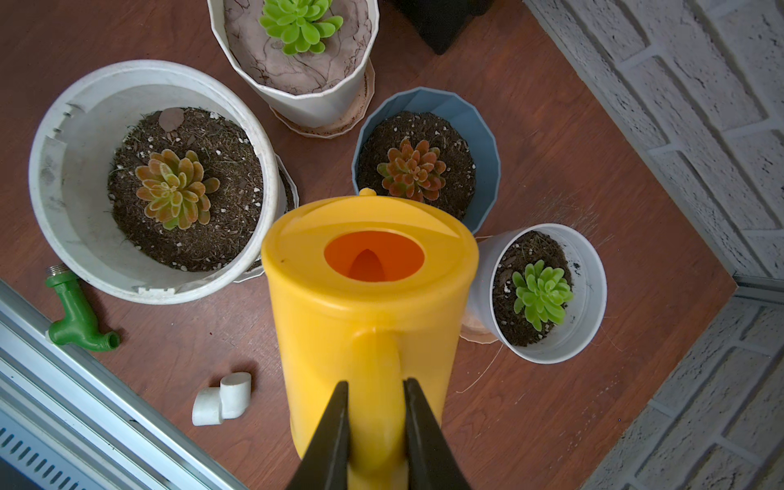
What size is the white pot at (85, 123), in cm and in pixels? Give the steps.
Actual size ≈ 16.6 cm
Edges: (68, 266), (238, 97)
Size in the image = √((238 − 68)² + (266 − 97)²) = 240 px
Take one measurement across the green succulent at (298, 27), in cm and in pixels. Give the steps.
Actual size ≈ 6.4 cm
Edges: (264, 27), (339, 27)
Size in the image = 339 − 264 = 75 px
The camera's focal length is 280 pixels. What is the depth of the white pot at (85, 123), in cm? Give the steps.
Depth = focal length × actual size ÷ size in the image = 280 × 16.6 ÷ 240 = 19.4 cm
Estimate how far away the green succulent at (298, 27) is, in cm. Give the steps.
Depth = focal length × actual size ÷ size in the image = 280 × 6.4 ÷ 75 = 23.9 cm
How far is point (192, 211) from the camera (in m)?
0.239
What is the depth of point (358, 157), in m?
0.257
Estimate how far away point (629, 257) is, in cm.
42.6
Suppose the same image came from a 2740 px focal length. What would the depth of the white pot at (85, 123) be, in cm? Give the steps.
Depth = focal length × actual size ÷ size in the image = 2740 × 16.6 ÷ 240 = 189.5 cm
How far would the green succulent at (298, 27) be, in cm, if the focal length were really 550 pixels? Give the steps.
Depth = focal length × actual size ÷ size in the image = 550 × 6.4 ÷ 75 = 46.9 cm
